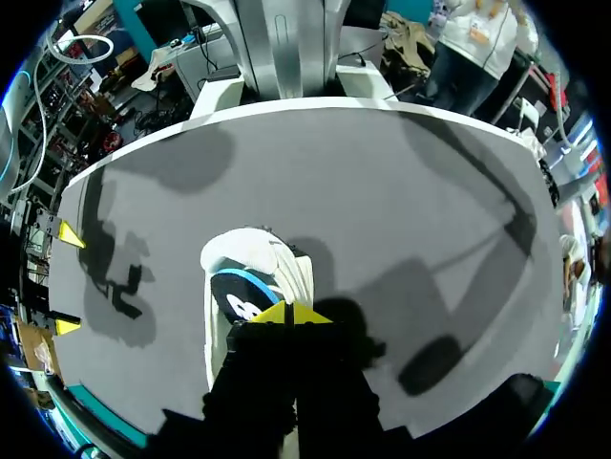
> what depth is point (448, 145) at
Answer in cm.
26.8 cm
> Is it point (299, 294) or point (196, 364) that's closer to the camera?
Point (299, 294)
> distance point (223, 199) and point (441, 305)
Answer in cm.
32.2 cm
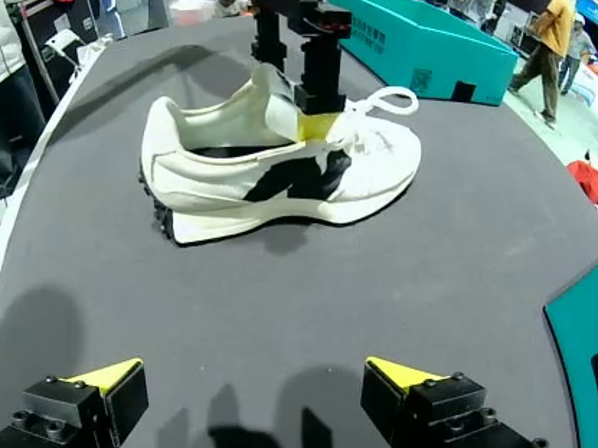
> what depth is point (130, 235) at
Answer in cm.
27.7 cm
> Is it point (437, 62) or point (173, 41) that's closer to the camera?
Point (437, 62)
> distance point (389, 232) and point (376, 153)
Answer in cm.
7.9 cm
